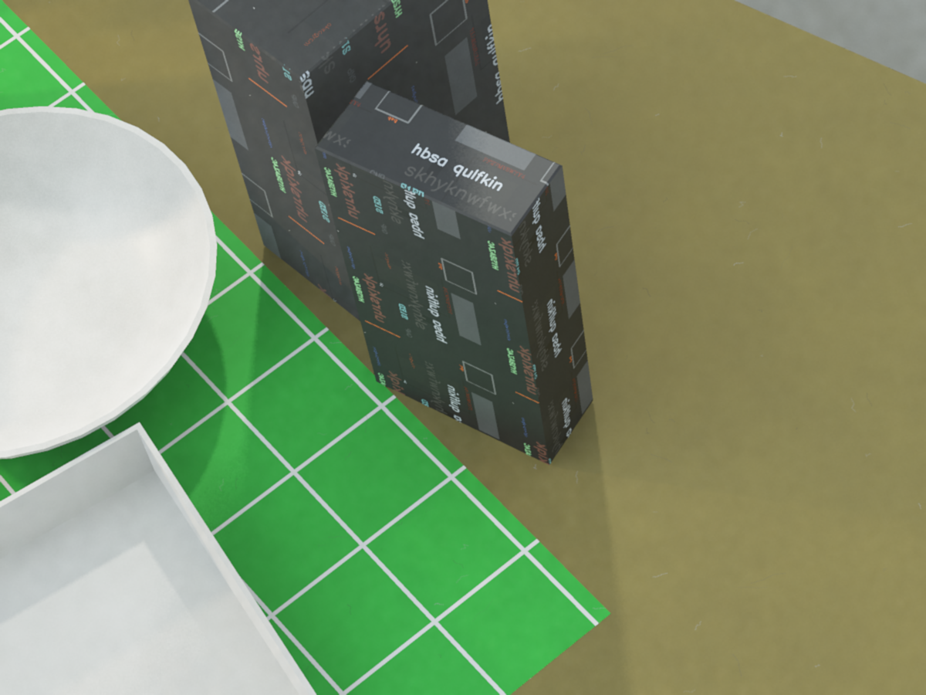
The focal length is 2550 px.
Estimate depth: the spot at (496, 35). (Unit: inches) No need to be exact.
Answer: ~47 in
what is distance of the box near (460, 269) to the camera
(Unit: inches) No need to be exact.
Answer: ~38 in
Report the depth value at the spot at (488, 125). (Unit: inches) No need to be exact.
Answer: ~43 in
What's the distance from my viewpoint to the spot at (127, 409) in inches? No need to be exact.
Answer: ~42 in
What's the distance to the spot at (417, 89) from the camera position in inches? No need to be exact.
Answer: ~41 in
Measure the box near (460, 269) to the spot at (22, 592), straight line. (Unit: inches) No need to be exact.
Answer: ~9 in
Please tell me the depth of the spot at (420, 400) as seen from the camera. (Unit: inches) No need to be exact.
Answer: ~43 in
In the actual world, the spot at (819, 86) is how far from the spot at (488, 125) in inches? No need to be exact.
Answer: ~6 in
